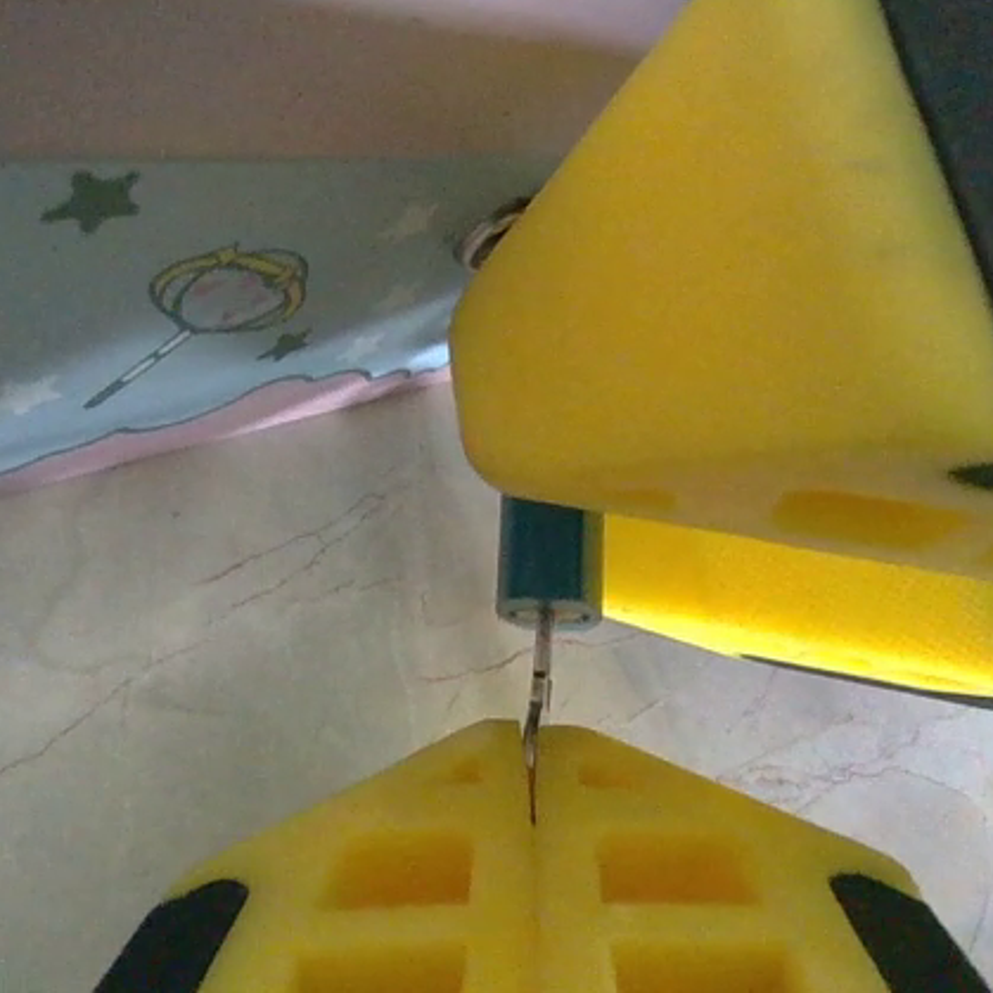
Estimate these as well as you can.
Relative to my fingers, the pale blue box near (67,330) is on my left.
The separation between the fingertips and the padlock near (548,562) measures 2.2 centimeters.
